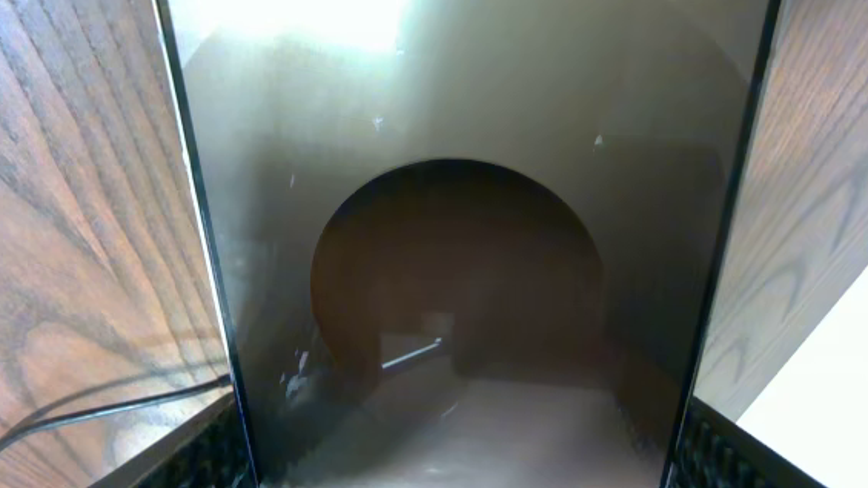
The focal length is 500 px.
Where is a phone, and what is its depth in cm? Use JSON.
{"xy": [464, 129], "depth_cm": 6.9}
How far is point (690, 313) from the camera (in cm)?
7.7
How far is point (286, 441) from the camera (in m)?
0.088
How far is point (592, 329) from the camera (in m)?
0.080
